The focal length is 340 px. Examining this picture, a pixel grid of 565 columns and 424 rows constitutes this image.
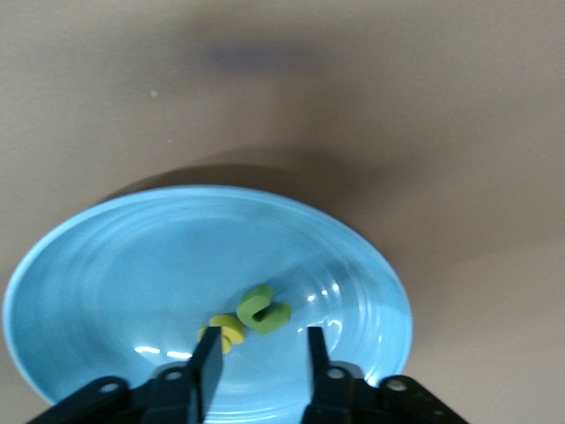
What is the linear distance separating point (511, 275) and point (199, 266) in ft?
0.558

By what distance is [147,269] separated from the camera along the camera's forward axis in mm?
167

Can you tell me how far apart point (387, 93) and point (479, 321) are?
0.155 metres

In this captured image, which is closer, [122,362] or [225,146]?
[225,146]

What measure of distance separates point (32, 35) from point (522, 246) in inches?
9.28

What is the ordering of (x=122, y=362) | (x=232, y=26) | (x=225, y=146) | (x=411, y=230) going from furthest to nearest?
(x=122, y=362), (x=411, y=230), (x=225, y=146), (x=232, y=26)

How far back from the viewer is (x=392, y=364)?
18.6 centimetres

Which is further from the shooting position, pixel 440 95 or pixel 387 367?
pixel 387 367

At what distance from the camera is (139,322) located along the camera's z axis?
0.598 feet

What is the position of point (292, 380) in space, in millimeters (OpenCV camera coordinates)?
(5, 102, 212)

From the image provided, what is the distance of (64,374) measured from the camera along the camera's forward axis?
0.181 metres

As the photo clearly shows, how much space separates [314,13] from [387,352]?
166 millimetres

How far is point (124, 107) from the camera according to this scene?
0.435 feet

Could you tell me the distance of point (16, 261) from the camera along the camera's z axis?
0.545ft

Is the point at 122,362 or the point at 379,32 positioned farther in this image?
the point at 122,362

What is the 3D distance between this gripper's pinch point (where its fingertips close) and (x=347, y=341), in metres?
0.055

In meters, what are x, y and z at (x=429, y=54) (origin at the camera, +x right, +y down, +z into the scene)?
(0.055, -0.062, 0.129)

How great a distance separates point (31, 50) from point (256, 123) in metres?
0.084

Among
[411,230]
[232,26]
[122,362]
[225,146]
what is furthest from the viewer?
[122,362]

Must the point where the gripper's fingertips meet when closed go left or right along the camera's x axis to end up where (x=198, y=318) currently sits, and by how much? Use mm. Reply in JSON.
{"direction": "left", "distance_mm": 37}

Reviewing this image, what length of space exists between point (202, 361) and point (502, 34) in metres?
0.167

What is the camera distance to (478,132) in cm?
14.6

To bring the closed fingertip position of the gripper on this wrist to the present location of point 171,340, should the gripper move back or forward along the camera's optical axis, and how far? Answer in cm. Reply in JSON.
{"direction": "forward", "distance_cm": 2.6}

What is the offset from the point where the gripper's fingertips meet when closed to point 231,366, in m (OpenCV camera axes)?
(-0.022, 0.028, 0.040)

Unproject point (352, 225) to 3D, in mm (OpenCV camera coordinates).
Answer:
(33, 5, 166)

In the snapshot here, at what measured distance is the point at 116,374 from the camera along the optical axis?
194mm

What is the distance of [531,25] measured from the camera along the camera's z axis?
126mm
